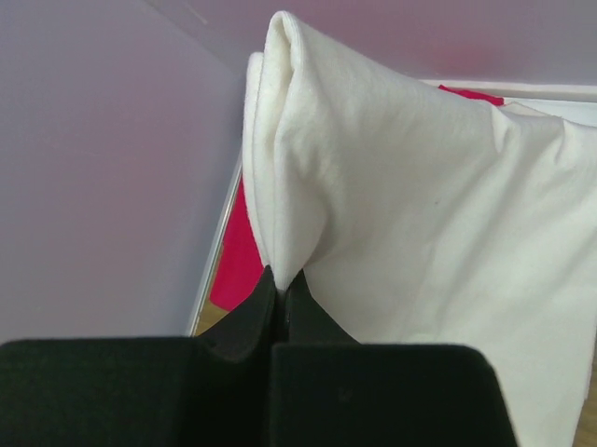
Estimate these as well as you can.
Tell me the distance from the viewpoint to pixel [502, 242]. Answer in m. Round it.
Around 0.23 metres.
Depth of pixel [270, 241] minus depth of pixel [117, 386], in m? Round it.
Around 0.10 metres.
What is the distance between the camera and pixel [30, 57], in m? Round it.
Around 0.28 metres.
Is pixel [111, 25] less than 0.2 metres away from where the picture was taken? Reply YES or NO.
NO.
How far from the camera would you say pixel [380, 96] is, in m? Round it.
Around 0.16 metres.
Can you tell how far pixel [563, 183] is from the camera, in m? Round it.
Around 0.22 metres.
